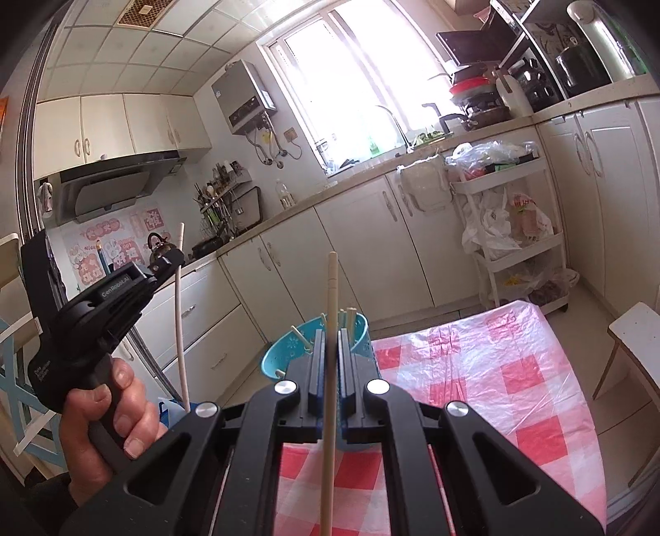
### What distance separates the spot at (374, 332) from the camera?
About 136.5 centimetres.

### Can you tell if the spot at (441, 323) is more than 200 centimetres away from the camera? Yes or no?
No.

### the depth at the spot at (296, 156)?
About 163.1 centimetres.

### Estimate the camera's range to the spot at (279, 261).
About 145.1 centimetres.

